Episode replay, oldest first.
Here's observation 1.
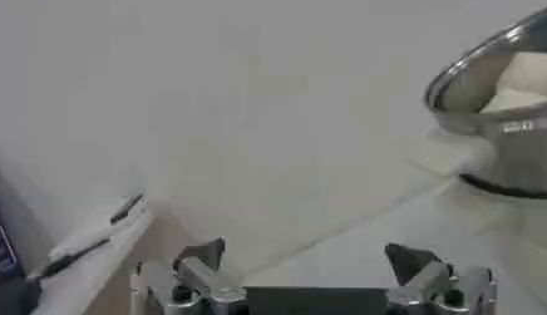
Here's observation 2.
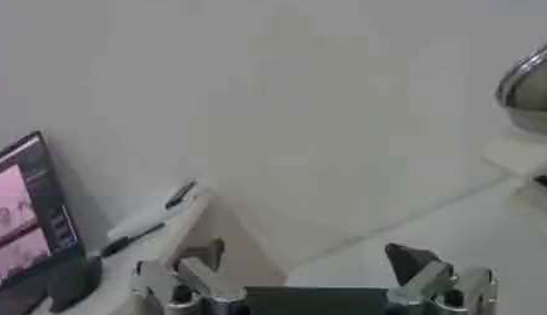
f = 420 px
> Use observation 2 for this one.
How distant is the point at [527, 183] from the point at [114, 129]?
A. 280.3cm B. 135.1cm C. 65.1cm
C. 65.1cm
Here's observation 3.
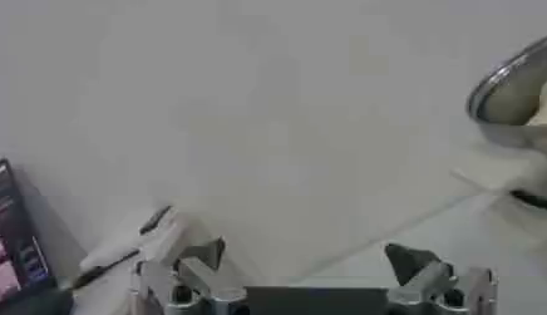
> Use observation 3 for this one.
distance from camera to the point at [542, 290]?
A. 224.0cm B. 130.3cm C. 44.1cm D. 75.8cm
C. 44.1cm
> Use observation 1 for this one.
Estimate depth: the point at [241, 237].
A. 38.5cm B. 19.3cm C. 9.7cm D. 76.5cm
D. 76.5cm
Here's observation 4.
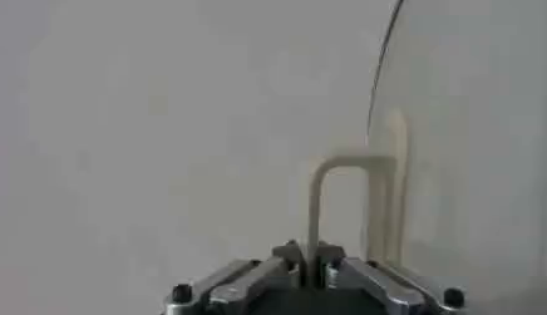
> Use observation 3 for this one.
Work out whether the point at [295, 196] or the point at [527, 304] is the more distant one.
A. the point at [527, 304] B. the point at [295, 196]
B. the point at [295, 196]
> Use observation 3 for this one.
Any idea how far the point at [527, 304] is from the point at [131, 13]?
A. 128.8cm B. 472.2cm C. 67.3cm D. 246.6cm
C. 67.3cm
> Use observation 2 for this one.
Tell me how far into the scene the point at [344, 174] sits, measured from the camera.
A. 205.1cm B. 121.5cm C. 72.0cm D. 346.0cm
C. 72.0cm
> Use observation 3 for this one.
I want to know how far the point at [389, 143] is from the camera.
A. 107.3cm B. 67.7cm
B. 67.7cm
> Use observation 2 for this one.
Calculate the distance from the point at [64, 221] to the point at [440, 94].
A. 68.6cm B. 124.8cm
A. 68.6cm
